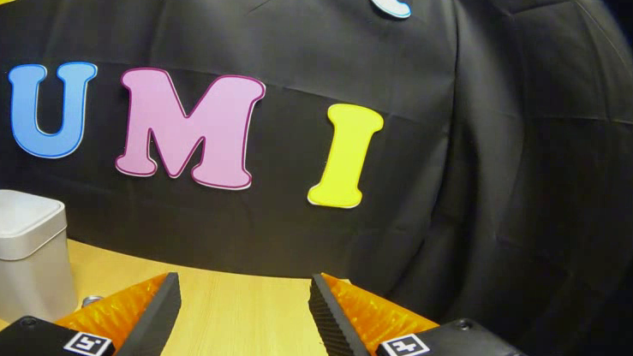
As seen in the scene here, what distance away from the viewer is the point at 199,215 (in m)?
0.670

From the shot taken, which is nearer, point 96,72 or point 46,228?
point 46,228

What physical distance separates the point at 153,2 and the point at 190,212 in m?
0.661

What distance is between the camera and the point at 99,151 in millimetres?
542

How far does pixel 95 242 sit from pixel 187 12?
0.825m

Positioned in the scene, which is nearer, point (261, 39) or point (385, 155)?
point (261, 39)

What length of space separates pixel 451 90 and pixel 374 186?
421 mm

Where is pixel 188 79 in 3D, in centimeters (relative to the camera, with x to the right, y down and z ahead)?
(-28.7, -26.7, 55.4)

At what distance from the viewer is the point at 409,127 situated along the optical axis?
73.4cm

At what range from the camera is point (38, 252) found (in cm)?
25.4

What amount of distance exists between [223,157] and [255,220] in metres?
0.211

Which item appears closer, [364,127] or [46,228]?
[46,228]

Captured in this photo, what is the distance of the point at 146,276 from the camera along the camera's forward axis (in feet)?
2.004

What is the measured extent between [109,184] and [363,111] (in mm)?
713

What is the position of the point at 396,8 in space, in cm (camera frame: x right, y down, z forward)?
(27.8, -53.8, 64.1)

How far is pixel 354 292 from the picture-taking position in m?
0.128

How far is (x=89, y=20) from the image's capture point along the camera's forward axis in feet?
1.403

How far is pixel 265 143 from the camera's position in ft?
2.112

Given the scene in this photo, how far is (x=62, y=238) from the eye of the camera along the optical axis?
1.105ft

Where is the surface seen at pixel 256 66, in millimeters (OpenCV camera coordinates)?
(-129, -302, 594)

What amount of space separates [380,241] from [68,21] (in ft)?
3.886
